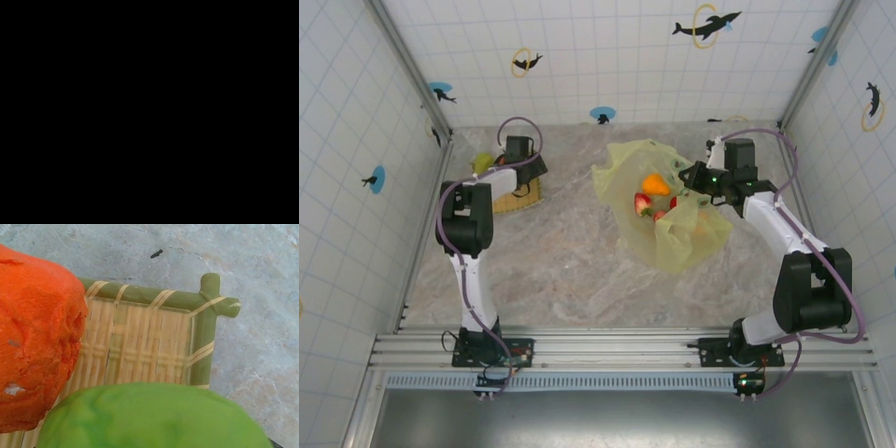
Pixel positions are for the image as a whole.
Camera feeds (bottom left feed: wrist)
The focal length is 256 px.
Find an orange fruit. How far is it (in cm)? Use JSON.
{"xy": [7, 331], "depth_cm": 6.1}
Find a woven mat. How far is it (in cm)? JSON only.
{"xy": [141, 338], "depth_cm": 12.0}
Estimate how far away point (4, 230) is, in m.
0.133
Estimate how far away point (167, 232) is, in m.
0.158
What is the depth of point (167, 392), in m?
0.073
